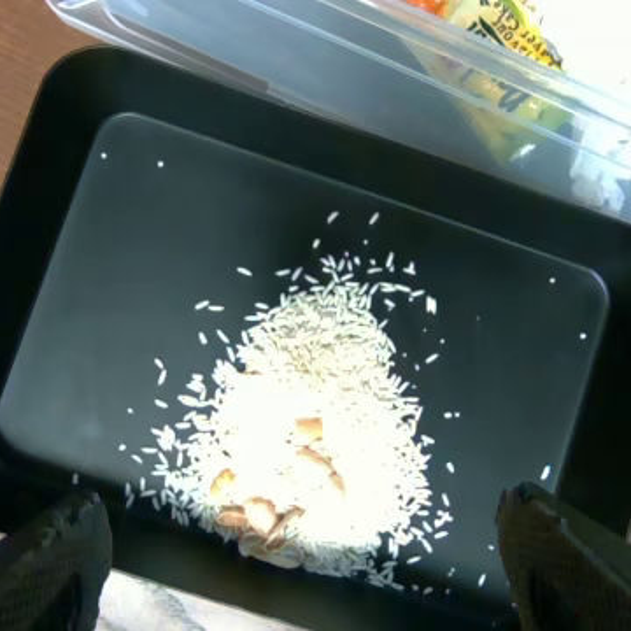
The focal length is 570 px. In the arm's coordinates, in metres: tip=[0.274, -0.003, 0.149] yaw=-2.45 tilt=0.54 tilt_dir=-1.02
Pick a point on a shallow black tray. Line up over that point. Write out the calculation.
Shallow black tray: pixel (191, 177)
Going straight down, the gripper lands at: (266, 422)
Error right in the image ≈ -0.036 m
Error up in the image ≈ 0.107 m
Image right, in the arm's axes = (cos(yaw), sin(yaw)) = (cos(-2.45), sin(-2.45)) = (-0.770, -0.638)
Image up, in the arm's axes = (-sin(yaw), cos(yaw)) = (0.638, -0.770)
Move = error right × image right + error up × image up = -0.036 × (-0.770, -0.638) + 0.107 × (0.638, -0.770) = (0.096, -0.059) m
Goal = tip + move = (0.274, -0.003) + (0.096, -0.059) = (0.370, -0.062) m
Length of the move = √(0.096² + (-0.059)²) = 0.113 m
Already lined up (within 0.02 m)? 0.113 ≥ 0.02, so no
